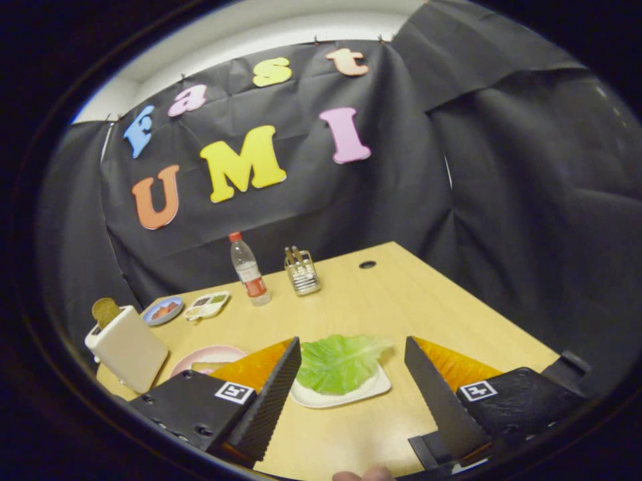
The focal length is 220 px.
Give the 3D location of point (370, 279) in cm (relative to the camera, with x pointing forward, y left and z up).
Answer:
(54.7, -12.9, -11.8)

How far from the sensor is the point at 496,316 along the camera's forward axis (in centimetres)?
25.3

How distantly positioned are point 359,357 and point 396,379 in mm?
70

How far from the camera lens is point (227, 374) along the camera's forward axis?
8.4 centimetres

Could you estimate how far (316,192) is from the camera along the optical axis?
90.1cm

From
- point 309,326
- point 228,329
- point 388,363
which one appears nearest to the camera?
point 388,363

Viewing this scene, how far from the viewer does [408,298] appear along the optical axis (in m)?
0.407

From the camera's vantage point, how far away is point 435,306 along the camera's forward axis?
1.154ft

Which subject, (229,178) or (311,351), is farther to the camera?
(229,178)

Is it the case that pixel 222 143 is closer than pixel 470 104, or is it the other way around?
pixel 470 104

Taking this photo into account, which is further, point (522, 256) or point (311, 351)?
point (522, 256)

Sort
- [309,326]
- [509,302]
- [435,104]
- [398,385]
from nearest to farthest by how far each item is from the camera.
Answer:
[398,385] → [309,326] → [509,302] → [435,104]

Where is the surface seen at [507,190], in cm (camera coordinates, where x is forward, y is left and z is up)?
(52.0, -63.5, 21.1)

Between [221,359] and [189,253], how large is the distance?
28.98 inches

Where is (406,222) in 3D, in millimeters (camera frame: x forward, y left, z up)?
(938, -390, 100)

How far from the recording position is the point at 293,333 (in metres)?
0.401

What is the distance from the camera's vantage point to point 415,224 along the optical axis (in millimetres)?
935

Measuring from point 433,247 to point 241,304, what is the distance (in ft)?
2.952

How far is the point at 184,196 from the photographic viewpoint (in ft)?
2.767

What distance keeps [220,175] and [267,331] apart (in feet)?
2.538

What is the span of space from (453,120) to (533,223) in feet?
1.894

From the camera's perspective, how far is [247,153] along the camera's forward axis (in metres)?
0.842

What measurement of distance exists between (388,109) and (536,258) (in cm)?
96.4
